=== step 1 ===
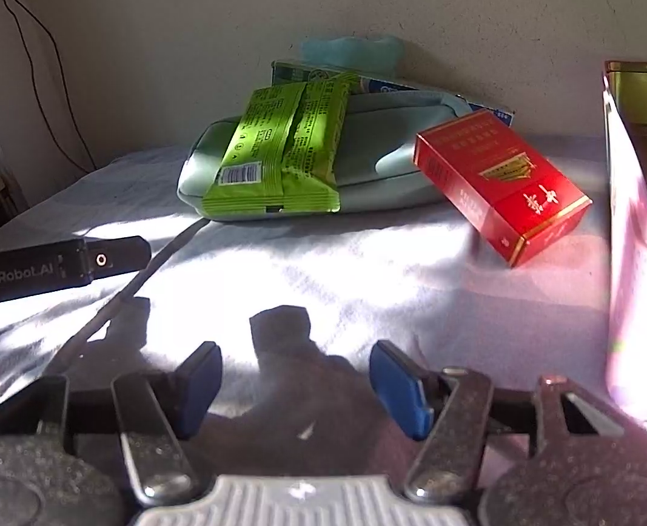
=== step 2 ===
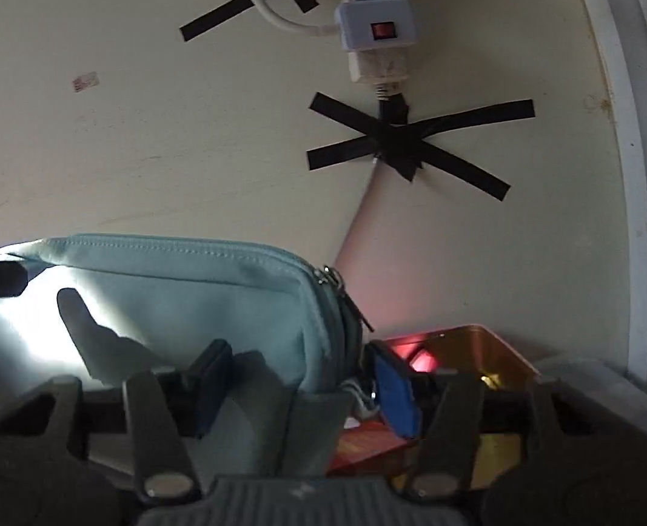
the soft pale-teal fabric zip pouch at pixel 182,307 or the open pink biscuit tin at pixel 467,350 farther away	The open pink biscuit tin.
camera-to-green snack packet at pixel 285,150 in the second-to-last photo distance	28 centimetres.
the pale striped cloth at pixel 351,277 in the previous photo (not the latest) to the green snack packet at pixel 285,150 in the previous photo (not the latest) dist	10 centimetres.
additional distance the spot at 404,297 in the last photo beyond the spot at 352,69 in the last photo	6 centimetres.
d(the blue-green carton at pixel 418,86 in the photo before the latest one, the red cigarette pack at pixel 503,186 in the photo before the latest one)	16 centimetres.
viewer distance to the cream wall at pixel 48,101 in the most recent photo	41 centimetres.
